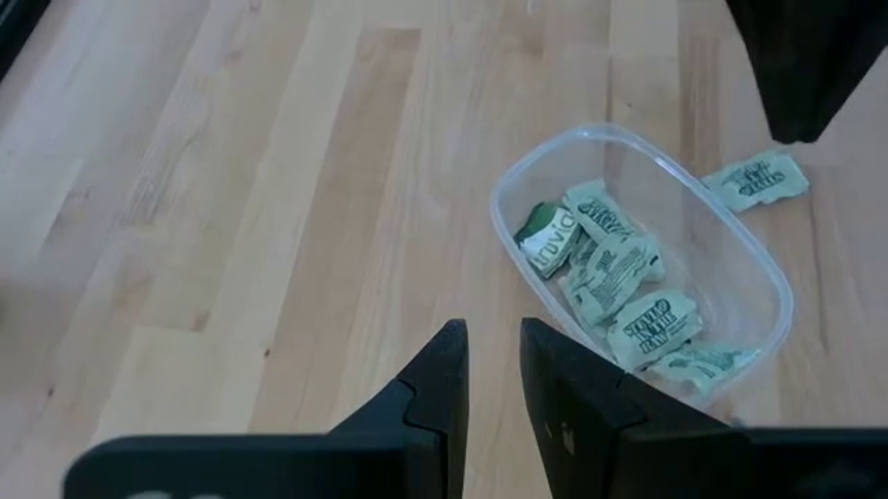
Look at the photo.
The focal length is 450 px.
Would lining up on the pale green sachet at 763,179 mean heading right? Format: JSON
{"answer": true}

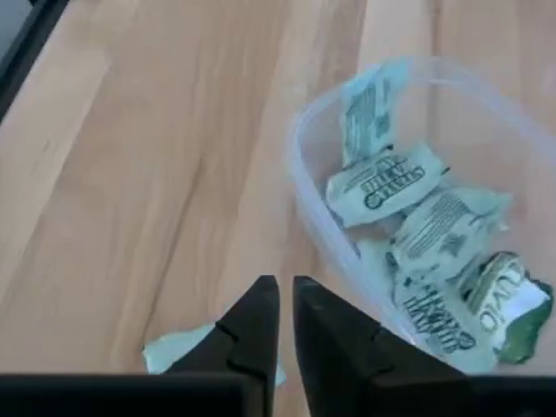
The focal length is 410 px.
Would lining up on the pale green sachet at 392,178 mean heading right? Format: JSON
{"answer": true}

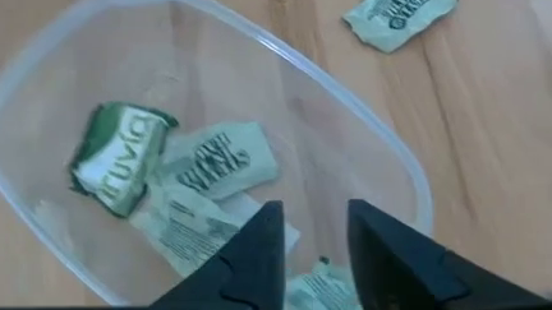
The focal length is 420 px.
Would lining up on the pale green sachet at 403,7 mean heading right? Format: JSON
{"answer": true}

